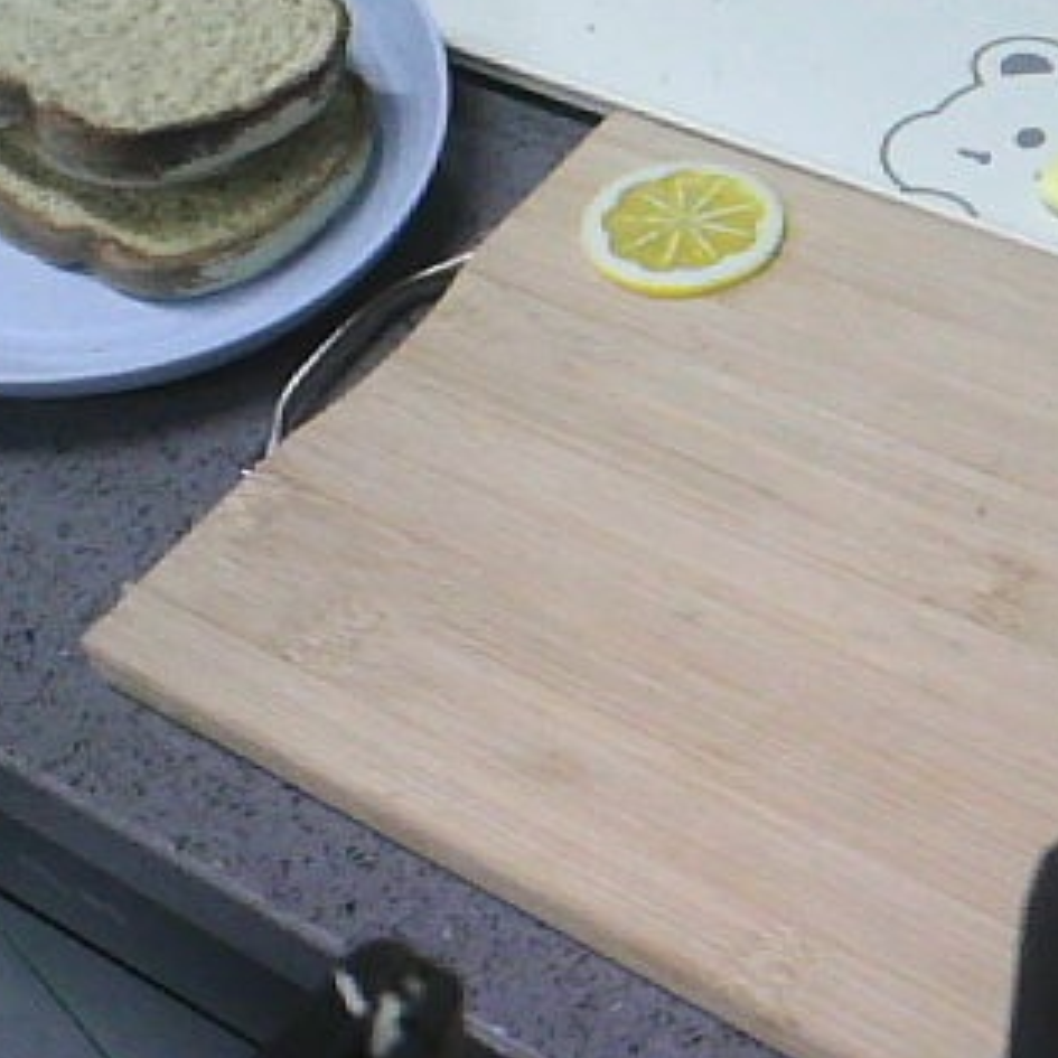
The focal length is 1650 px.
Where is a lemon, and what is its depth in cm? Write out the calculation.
Location: (683, 230)
Opposite edges: (582, 228), (784, 228)
Size in pixels = 784 − 582 = 202 px
Actual size ≈ 5.8 cm
Distance from the camera = focal length × actual size ÷ size in pixels = 1650 × 5.8 ÷ 202 = 47.4 cm
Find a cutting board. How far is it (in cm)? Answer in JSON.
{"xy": [737, 619], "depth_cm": 39.0}
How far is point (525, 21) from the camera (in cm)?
57.4
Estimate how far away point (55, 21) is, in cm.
48.2
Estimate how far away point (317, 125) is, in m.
0.50
